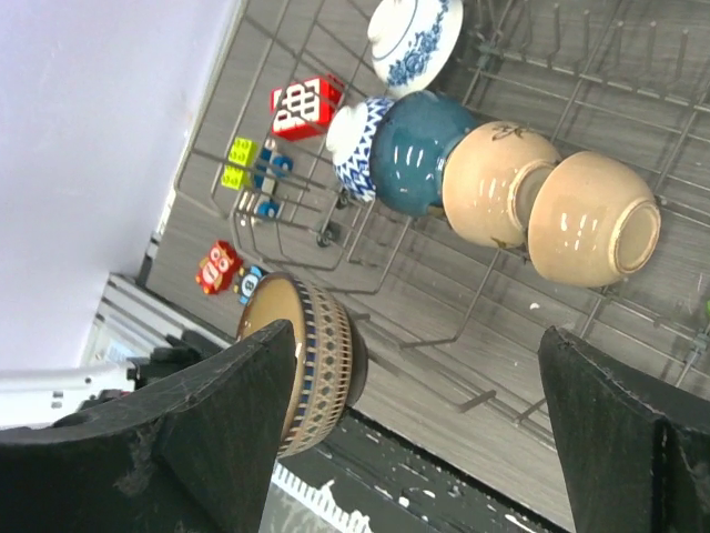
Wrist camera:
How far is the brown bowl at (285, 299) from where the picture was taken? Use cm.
27.8

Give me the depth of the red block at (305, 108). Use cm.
61.6

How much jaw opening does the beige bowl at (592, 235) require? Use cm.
10.3

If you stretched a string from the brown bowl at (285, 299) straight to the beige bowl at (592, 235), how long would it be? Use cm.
22.8

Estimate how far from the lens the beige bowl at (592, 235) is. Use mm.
362

